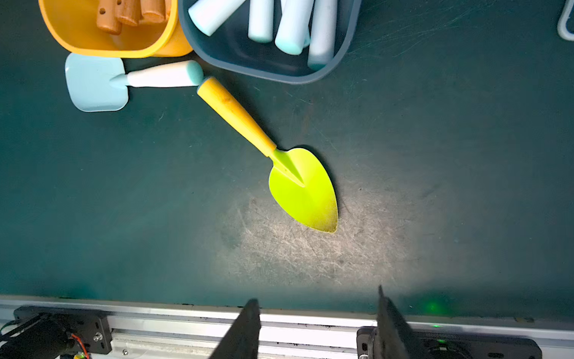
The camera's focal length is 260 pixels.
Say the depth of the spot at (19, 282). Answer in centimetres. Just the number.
50.8
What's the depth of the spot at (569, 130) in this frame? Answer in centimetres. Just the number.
21.6
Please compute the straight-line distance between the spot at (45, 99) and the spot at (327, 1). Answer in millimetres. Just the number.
419
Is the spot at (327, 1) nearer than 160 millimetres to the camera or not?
No.
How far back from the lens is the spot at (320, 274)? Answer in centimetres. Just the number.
32.7
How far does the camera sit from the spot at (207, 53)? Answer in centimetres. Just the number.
24.6
